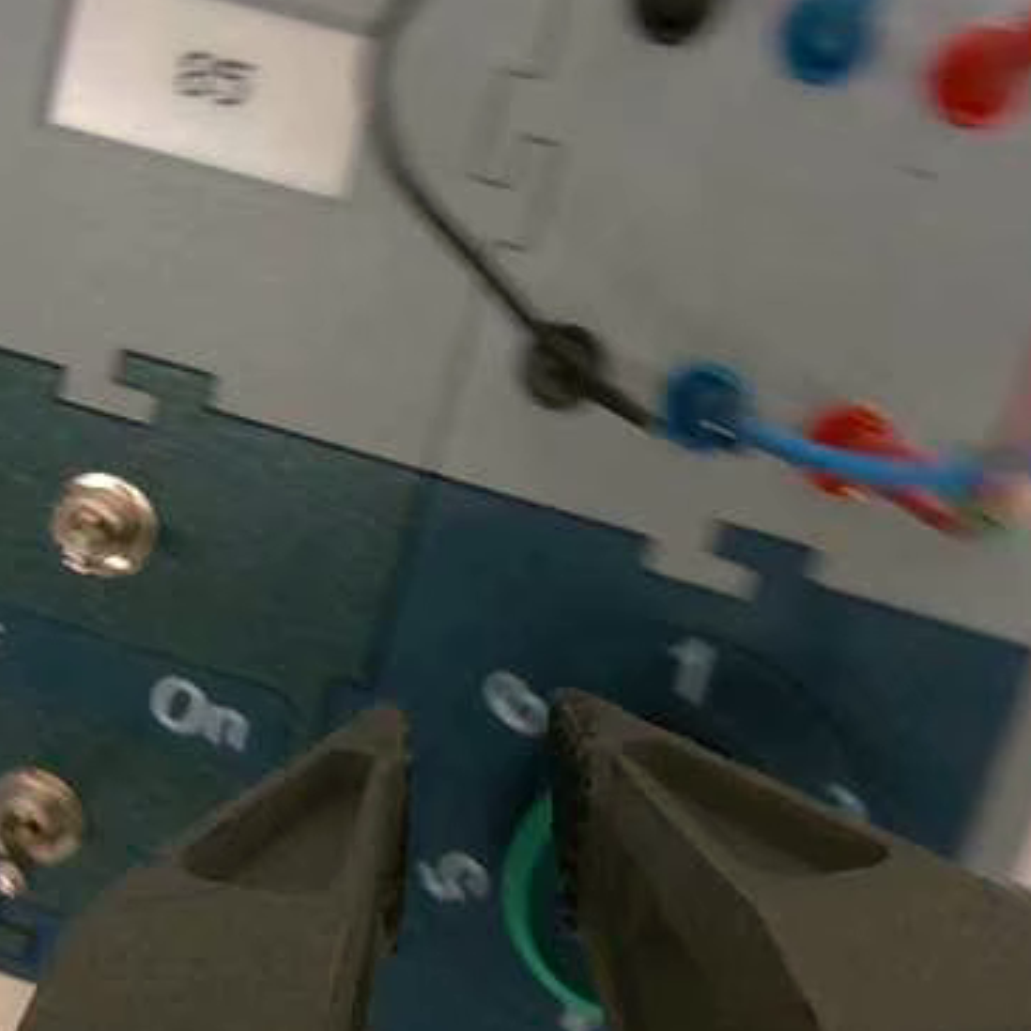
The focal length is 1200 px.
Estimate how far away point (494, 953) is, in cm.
20.3
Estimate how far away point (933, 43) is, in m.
0.173
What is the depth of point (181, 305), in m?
0.192
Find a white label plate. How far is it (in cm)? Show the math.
Location: (207, 80)
Endpoints: (63, 42), (358, 119)
Apparent span = √((358 - 63)² + (119 - 42)²) = 305 px
Physical span ≈ 4.9 cm
Distance from the camera = focal length × physical span / apparent span = 1200 × 4.9 / 305 = 19.3 cm
